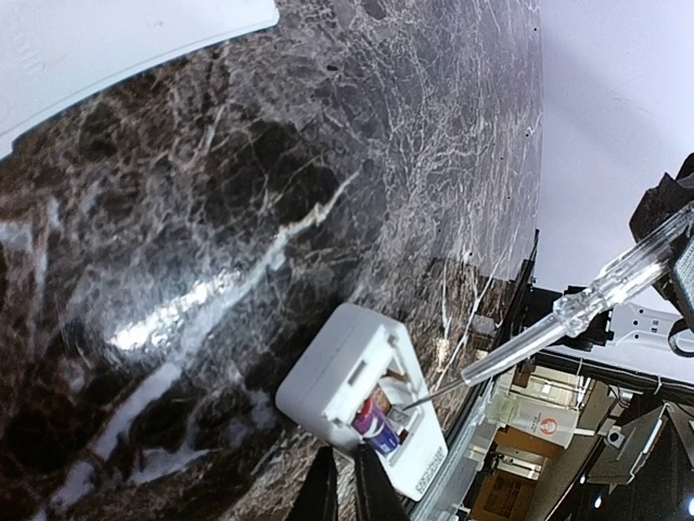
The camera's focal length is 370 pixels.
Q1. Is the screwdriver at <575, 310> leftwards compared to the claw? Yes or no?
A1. no

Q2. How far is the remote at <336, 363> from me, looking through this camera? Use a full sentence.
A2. The distance from the camera to the remote at <336, 363> comes out to 3.4 inches.

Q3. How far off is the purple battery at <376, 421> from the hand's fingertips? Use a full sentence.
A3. The gap from the gripper tips to the purple battery at <376, 421> is around 0.5 inches.

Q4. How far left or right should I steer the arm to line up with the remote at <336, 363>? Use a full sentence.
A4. The left-right offset of the remote at <336, 363> with respect to the end effector is 0.1 inches to the left.

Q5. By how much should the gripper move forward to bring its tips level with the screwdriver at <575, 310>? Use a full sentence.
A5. Along the gripper's pointing direction, the screwdriver at <575, 310> lies ahead of the fingertips by 0.8 inches.

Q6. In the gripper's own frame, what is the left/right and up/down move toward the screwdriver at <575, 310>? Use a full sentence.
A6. Move the gripper 2.8 inches to the right and 1.3 inches up.

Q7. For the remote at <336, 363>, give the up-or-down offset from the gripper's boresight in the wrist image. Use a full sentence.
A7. In the wrist view, the vertical jog that puts the tool tip in line with the remote at <336, 363> is 1.2 inches up.

